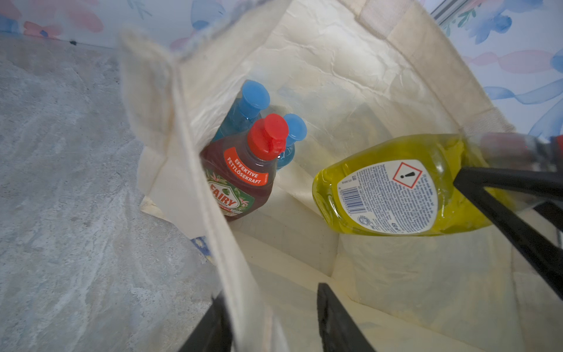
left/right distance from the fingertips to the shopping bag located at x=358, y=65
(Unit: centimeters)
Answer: right: 8.1
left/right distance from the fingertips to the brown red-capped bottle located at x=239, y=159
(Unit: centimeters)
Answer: left: 3.3
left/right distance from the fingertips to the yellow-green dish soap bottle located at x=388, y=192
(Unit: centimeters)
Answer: right: 10.0
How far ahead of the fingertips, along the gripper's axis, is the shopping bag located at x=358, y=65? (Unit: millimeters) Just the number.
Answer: 159
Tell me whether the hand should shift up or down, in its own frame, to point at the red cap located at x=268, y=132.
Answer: up
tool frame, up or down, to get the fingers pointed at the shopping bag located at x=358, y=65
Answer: up
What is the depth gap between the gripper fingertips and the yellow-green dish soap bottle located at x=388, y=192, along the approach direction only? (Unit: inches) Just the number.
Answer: 3.6
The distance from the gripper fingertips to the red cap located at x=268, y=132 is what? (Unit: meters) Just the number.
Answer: 0.095
